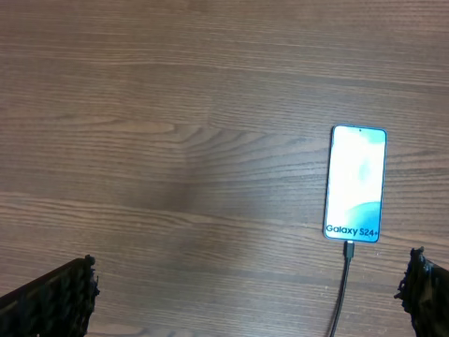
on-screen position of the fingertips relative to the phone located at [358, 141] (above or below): below
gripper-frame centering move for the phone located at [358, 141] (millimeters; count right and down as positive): [164, 79]
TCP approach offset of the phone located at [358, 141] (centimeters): 33
